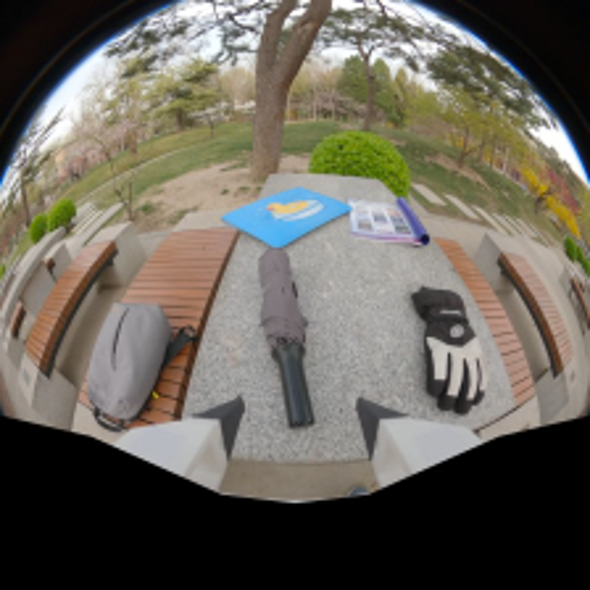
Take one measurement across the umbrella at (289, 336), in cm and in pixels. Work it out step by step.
Real size ≈ 5.3 cm
Edge pixels: (269, 342), (305, 332)
Size in pixels = √((305 − 269)² + (342 − 332)²) = 37 px
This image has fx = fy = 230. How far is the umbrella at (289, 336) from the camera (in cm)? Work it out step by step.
Distance = focal length × real size / size in pixels = 230 × 5.3 / 37 = 32.9 cm
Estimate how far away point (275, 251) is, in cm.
45.2
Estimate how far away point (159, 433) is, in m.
0.08
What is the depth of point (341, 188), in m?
0.91
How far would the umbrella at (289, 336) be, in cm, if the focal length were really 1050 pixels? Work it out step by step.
Distance = focal length × real size / size in pixels = 1050 × 5.3 / 37 = 150.4 cm
